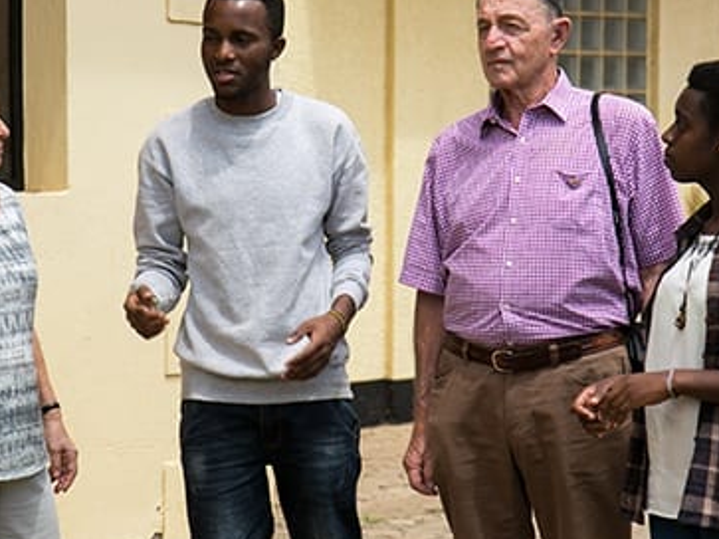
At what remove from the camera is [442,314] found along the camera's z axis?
17.7 feet

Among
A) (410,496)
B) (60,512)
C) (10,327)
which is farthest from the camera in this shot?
(410,496)

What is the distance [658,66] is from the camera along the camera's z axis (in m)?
15.1

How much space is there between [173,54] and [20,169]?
622mm

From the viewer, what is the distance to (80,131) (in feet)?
21.0

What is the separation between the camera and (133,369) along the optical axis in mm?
6490

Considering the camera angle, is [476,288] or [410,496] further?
[410,496]

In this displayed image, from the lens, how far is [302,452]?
5165 millimetres

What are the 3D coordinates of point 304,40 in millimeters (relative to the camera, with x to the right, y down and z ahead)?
(-354, -1459, 13002)

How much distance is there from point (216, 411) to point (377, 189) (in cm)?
839

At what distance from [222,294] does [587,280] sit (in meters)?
0.92

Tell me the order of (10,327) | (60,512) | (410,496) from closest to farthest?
(10,327) → (60,512) → (410,496)

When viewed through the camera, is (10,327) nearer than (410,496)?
Yes

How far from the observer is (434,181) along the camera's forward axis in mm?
5426

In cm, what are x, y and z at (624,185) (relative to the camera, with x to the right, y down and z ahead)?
(67, -21, 517)

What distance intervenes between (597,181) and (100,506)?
2.17m

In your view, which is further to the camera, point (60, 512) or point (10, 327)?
point (60, 512)

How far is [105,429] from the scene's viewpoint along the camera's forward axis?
21.2ft

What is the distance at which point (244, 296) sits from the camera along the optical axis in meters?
5.12

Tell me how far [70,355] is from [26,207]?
1.60ft

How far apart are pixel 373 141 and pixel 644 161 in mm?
8302

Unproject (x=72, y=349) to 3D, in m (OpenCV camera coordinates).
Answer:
(-0.90, 0.25, 6.35)

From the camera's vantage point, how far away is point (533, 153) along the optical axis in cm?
520
